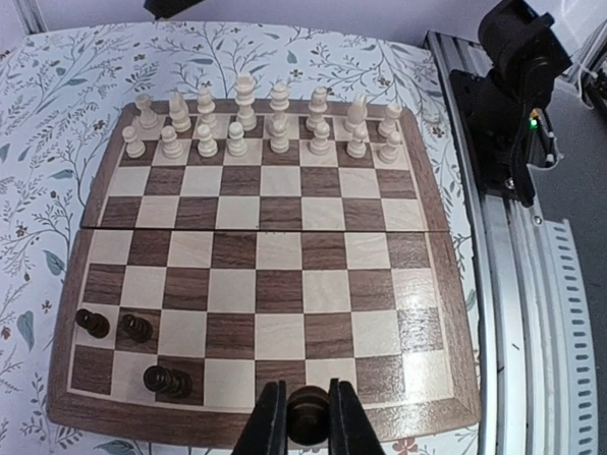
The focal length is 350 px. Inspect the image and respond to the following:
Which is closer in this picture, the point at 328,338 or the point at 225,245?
the point at 328,338

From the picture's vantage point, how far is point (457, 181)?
0.310m

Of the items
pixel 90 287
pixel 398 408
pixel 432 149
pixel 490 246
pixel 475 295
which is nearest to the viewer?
pixel 398 408

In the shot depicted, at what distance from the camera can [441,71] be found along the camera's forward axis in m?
0.405

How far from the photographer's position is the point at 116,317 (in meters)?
0.201

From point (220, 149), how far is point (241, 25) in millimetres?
264

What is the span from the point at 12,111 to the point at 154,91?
214 mm

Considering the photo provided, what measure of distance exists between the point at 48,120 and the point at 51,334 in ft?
0.838

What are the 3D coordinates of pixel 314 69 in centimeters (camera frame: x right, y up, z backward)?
(1.2, 18.5, -37.9)

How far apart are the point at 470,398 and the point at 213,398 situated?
0.532 feet

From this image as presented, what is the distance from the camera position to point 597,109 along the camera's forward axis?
0.422 m

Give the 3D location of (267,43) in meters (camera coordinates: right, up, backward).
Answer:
(-0.047, 0.237, -0.403)

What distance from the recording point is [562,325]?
0.241m

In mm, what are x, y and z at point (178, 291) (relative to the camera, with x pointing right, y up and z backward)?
(-81, -42, -214)

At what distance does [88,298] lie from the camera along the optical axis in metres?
0.205

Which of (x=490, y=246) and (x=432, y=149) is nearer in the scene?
(x=490, y=246)

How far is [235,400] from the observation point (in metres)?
0.185

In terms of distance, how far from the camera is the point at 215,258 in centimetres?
22.8

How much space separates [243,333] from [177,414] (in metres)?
0.066

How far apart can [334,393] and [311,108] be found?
23.5cm

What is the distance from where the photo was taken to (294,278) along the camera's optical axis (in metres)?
0.226

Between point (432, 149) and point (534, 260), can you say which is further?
point (432, 149)

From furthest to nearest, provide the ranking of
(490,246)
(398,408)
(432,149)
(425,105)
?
(425,105) > (432,149) > (490,246) > (398,408)
